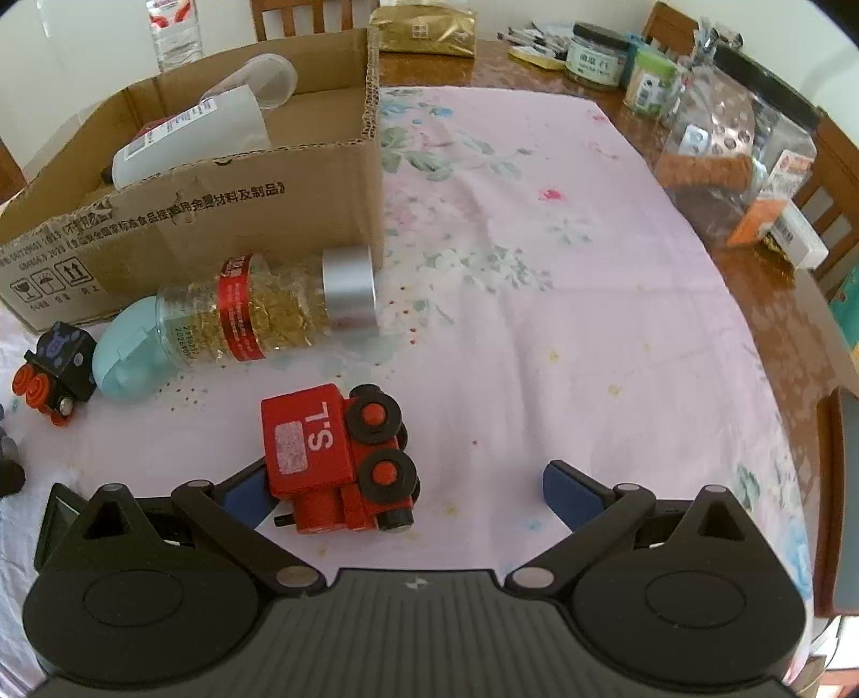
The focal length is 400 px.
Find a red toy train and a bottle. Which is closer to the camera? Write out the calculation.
Red toy train: at (335, 456), depth ~ 11.5 cm
Bottle: at (248, 313), depth ~ 14.0 cm
Depths: 11.5 < 14.0
Closer to the camera: red toy train
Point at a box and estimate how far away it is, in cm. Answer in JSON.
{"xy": [106, 248], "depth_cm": 14.0}
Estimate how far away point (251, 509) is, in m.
0.103
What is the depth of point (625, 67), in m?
0.330
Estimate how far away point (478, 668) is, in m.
0.038
